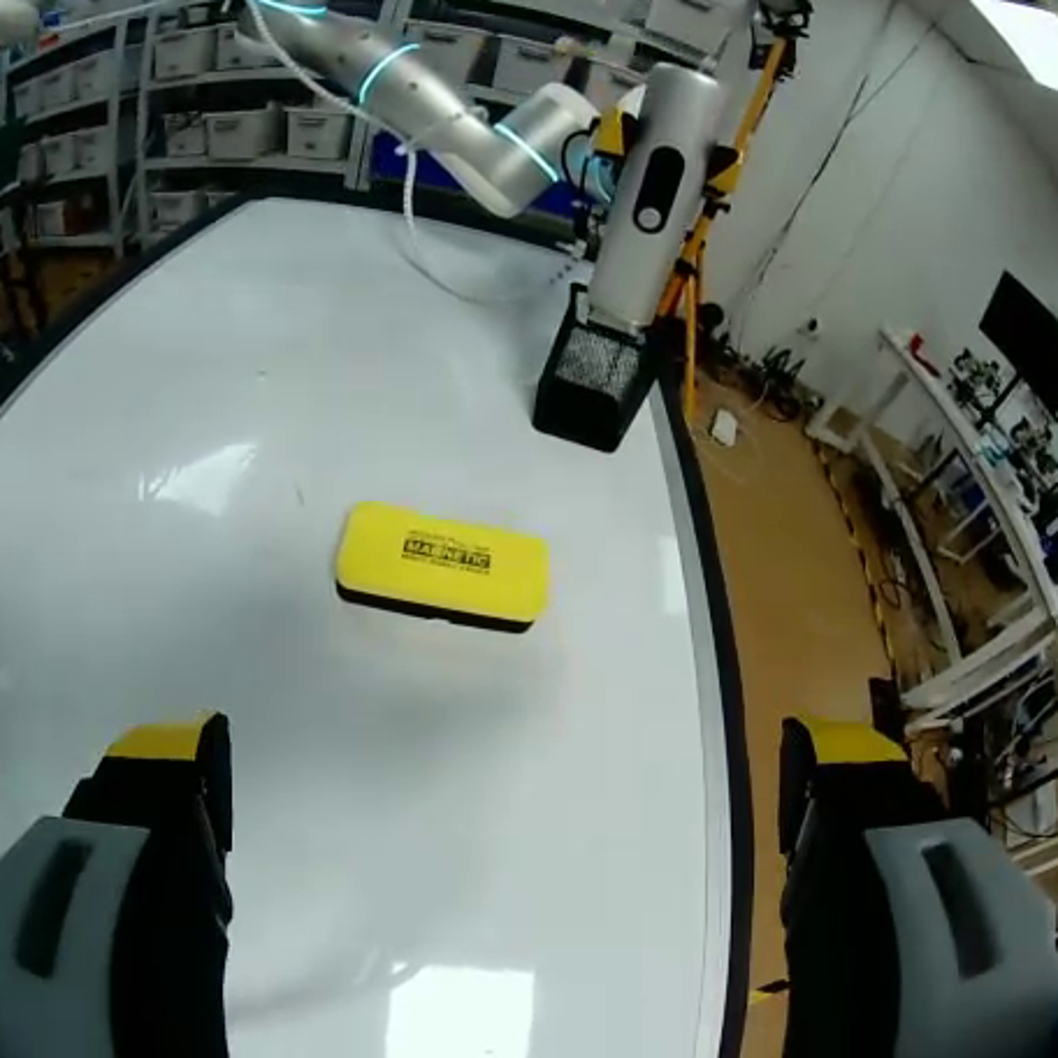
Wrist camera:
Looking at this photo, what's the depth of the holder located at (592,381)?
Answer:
34.2 cm
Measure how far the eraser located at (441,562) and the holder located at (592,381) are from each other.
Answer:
17.8 cm
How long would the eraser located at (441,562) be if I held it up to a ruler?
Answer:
11.5 cm
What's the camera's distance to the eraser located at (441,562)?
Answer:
25.4 cm
